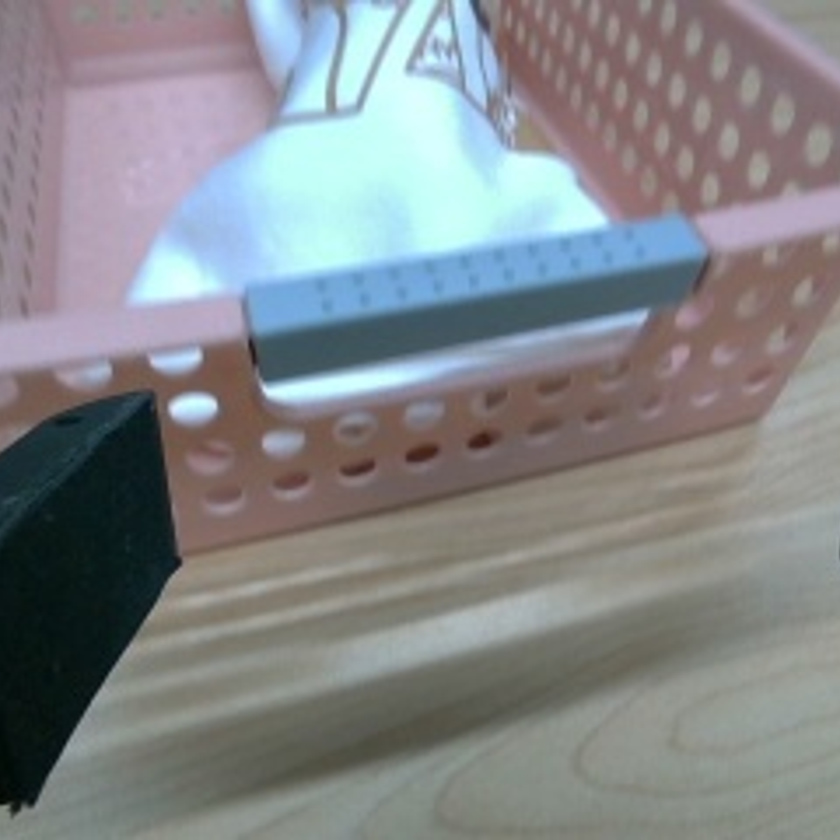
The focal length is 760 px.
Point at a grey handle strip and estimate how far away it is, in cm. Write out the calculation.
Pixel: (477, 295)
Endpoints: (249, 336), (705, 260)
Size in the image = √((705 − 249)² + (336 − 260)²) = 462 px
Real size ≈ 7.8 cm
Distance = focal length × real size / size in the image = 760 × 7.8 / 462 = 12.8 cm
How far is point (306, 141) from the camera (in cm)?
18.8
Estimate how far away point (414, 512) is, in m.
0.192
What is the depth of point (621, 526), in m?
0.192
